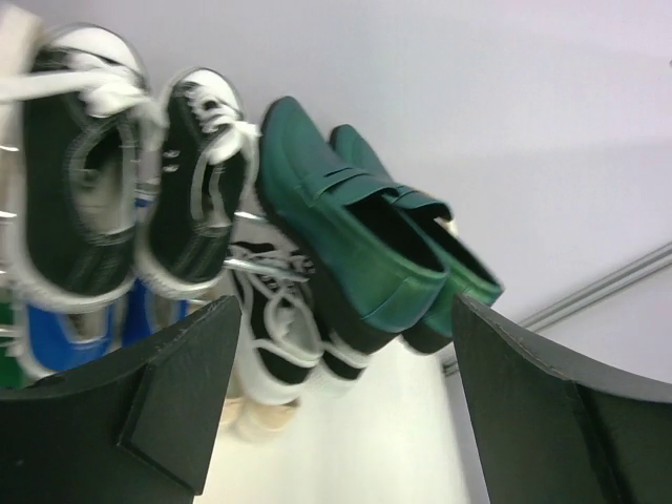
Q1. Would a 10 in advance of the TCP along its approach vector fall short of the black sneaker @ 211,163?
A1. No.

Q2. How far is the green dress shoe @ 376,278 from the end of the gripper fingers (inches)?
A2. Approx. 7.7 in.

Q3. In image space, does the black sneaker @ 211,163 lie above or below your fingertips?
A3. Above.

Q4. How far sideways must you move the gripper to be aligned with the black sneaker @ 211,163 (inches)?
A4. 3.8 in left.

